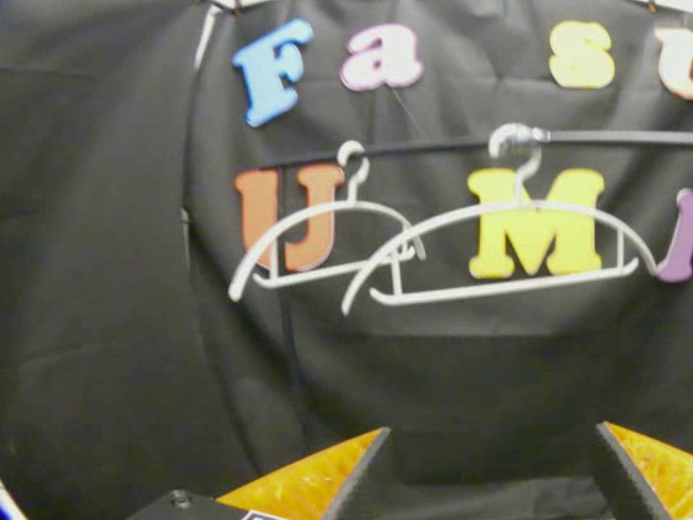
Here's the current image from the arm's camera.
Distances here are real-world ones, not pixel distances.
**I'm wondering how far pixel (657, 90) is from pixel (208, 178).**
~114.0 cm

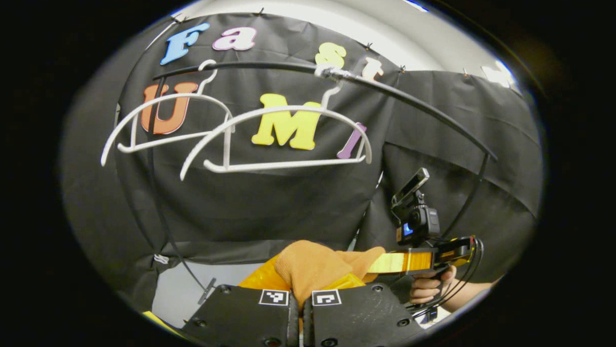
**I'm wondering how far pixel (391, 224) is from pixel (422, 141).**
~66.3 cm

